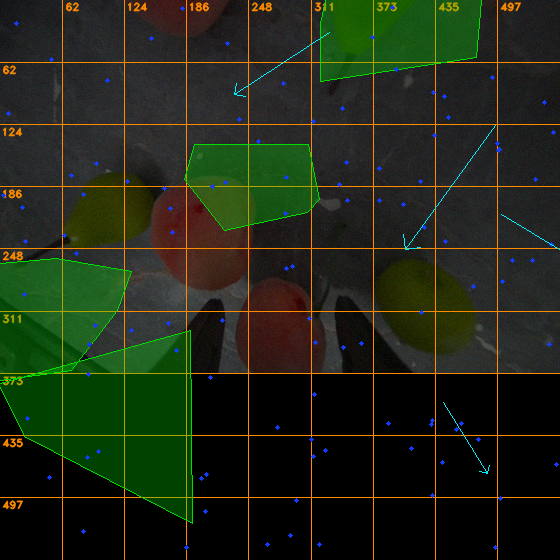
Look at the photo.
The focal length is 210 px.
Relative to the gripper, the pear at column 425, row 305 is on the right.
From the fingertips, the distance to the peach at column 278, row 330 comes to 0.02 metres.
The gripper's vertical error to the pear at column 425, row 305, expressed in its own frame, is 0.02 metres up.
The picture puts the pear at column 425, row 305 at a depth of 0.07 metres.
